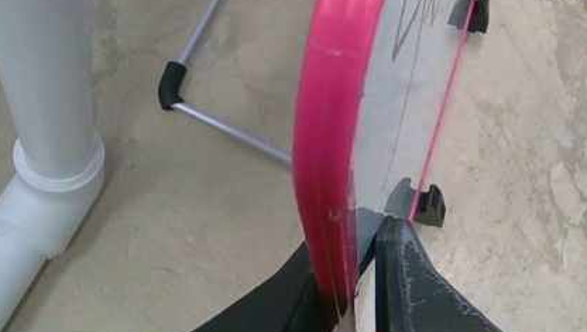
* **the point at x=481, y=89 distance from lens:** 16.1 inches.
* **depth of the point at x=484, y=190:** 15.1 inches.
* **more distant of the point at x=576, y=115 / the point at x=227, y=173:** The point at x=576, y=115.
